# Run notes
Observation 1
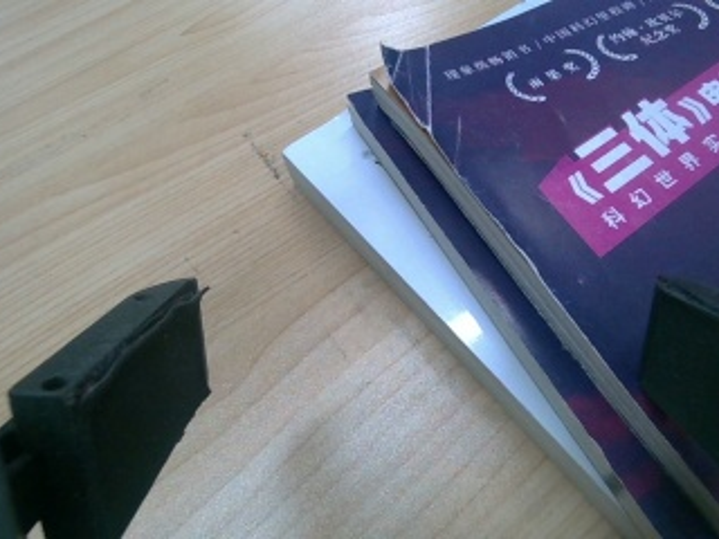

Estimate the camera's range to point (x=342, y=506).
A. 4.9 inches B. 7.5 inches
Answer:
A
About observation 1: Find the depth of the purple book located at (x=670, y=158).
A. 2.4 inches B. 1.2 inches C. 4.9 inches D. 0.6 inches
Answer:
C
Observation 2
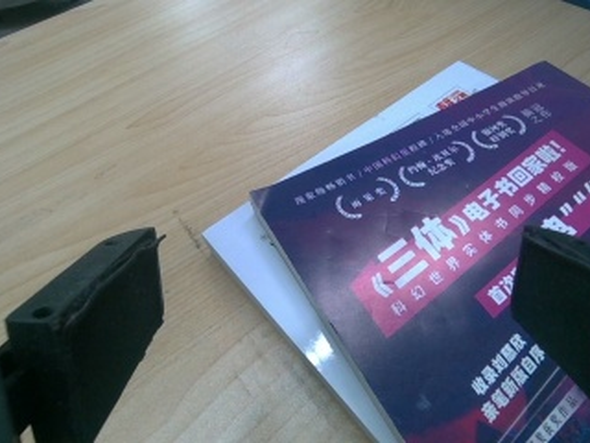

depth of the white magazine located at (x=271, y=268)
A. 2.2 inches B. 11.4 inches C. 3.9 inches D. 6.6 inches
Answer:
D
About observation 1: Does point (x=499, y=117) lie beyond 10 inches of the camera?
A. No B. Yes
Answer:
A
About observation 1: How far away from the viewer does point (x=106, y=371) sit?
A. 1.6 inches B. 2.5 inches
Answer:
B
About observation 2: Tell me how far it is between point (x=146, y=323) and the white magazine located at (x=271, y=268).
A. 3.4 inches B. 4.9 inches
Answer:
A
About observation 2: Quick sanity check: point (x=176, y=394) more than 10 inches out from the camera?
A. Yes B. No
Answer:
B
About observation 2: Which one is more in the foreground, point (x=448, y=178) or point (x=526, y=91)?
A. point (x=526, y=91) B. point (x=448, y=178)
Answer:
B
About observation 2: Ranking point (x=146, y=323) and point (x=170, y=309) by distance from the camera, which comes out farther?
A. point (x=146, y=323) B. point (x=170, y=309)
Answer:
B
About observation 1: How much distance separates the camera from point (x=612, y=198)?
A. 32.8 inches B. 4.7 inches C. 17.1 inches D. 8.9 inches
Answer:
B
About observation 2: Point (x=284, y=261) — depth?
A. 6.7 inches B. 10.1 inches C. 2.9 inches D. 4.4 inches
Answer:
A
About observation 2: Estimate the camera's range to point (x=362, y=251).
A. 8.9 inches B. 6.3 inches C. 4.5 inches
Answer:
B
